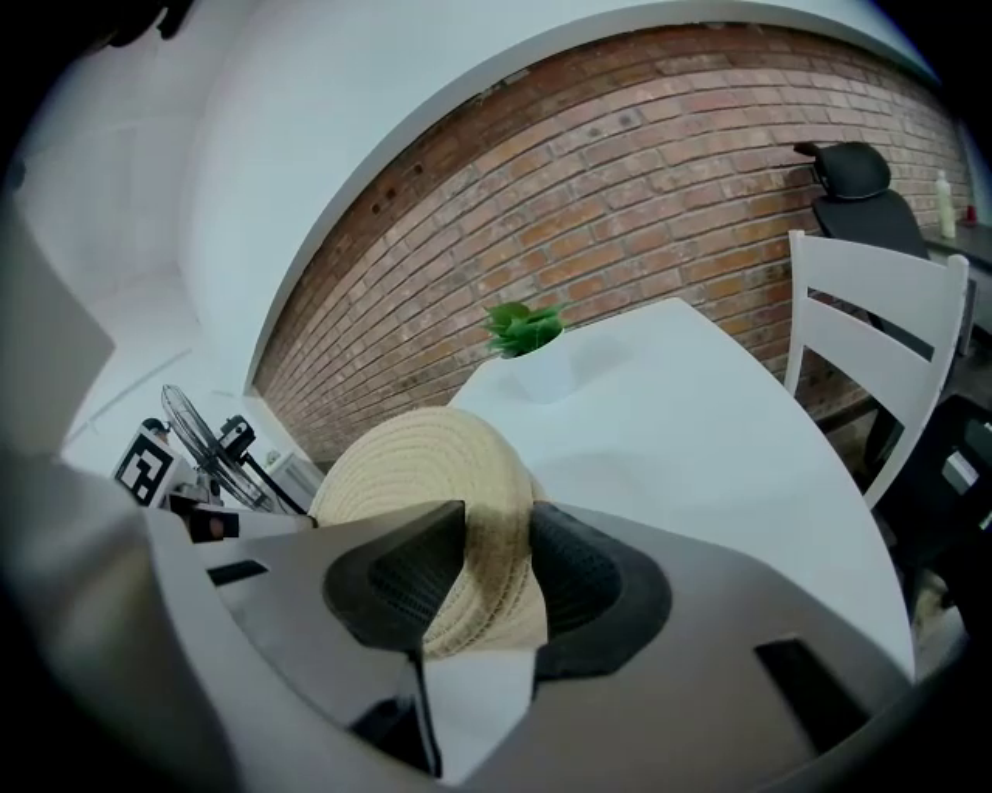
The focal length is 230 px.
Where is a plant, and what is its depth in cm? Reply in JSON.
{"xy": [518, 329], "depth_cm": 32.6}
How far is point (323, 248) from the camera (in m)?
0.722
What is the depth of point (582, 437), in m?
0.276
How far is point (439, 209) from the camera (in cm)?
56.2
